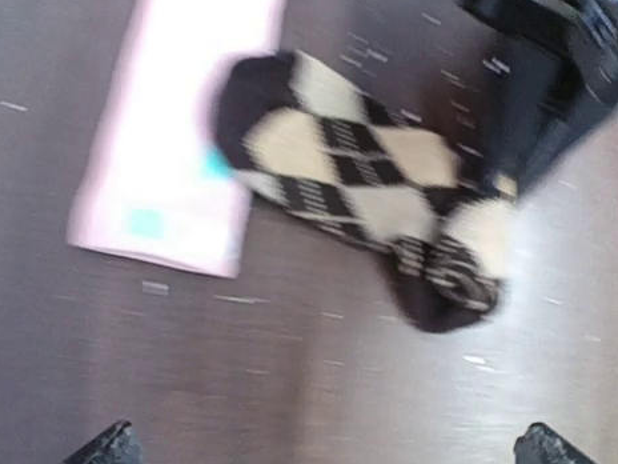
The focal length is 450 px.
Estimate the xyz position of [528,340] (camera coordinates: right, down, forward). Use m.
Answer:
(0.110, 0.055, 0.204)

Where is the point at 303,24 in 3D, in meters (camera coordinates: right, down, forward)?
(-0.004, -0.120, 0.241)

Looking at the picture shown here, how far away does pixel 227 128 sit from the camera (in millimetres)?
205

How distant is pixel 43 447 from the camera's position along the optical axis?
0.653 feet

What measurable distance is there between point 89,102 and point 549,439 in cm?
26.8

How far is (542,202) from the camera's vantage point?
21.7cm

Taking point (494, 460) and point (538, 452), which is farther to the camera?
point (494, 460)

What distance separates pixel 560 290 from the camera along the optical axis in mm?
208

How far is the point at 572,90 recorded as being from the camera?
0.495 ft

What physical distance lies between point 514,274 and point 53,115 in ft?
0.90

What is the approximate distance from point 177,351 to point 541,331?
18.3cm

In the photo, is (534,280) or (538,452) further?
(534,280)

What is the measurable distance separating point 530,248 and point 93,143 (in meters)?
0.24

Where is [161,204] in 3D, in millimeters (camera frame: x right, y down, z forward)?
(-71, -13, 208)

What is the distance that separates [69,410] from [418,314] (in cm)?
18.8

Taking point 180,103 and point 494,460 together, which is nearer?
point 494,460

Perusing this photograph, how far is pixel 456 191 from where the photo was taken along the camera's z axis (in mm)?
204

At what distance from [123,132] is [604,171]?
270 mm

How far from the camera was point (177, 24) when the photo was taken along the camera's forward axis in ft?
0.76

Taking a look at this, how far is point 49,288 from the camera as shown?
0.708 feet

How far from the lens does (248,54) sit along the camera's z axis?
231 mm
